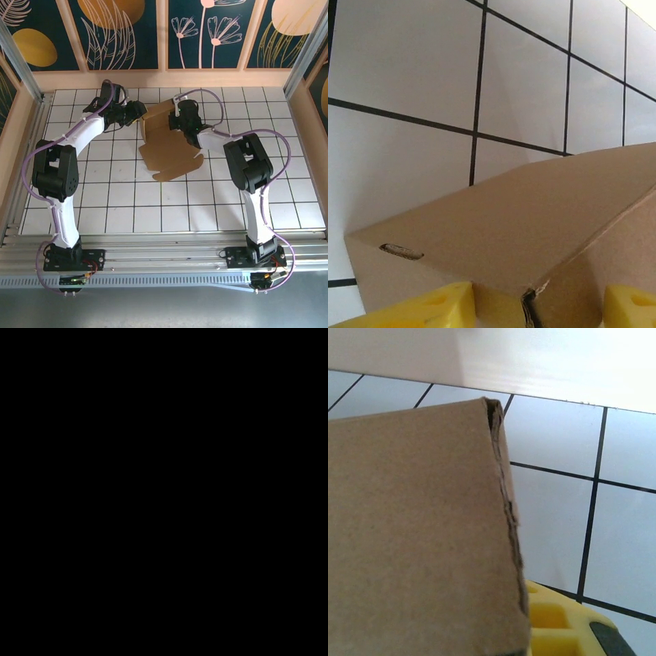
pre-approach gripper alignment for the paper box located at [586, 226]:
0.015 meters to the right, then 0.011 meters up.
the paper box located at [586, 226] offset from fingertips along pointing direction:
0.019 meters.
